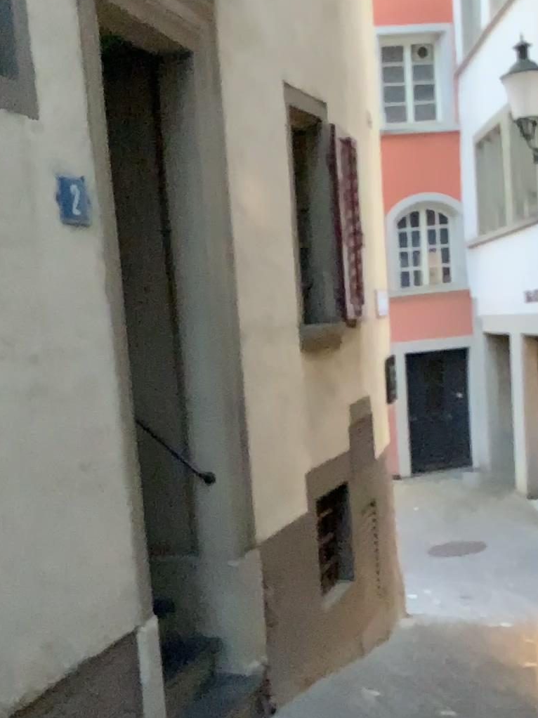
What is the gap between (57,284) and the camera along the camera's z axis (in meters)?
3.66

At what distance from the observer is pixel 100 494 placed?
12.5ft

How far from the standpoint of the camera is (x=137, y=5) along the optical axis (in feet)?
15.3

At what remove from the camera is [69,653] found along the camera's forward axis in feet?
11.6

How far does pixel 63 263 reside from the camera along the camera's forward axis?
3.71 metres

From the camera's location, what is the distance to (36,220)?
3581 millimetres
